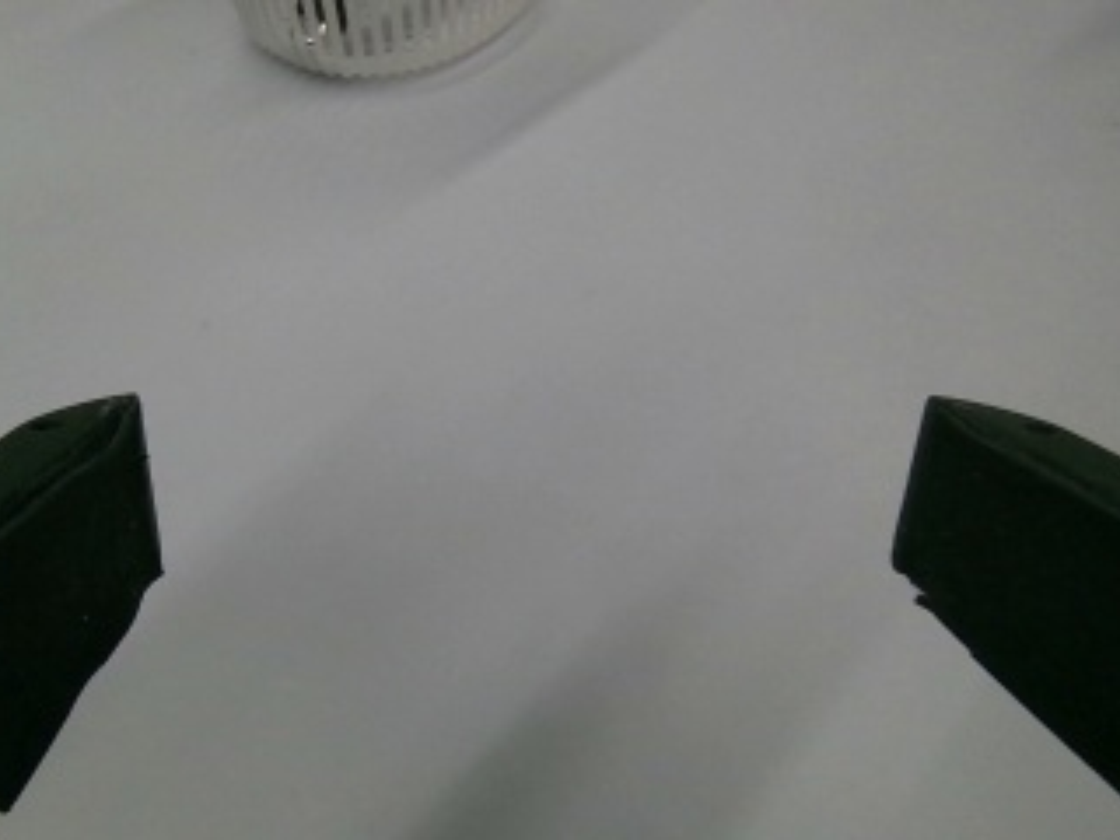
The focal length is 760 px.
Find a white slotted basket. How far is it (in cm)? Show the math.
Position in the image: (341, 36)
Edge pixels: (253, 38), (491, 38)
Size in the image = 491 − 253 = 238 px
Real size ≈ 8.7 cm
Depth = focal length × real size / size in the image = 760 × 8.7 / 238 = 27.8 cm
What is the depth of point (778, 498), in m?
0.181
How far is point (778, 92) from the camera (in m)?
0.269
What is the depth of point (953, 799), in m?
0.145
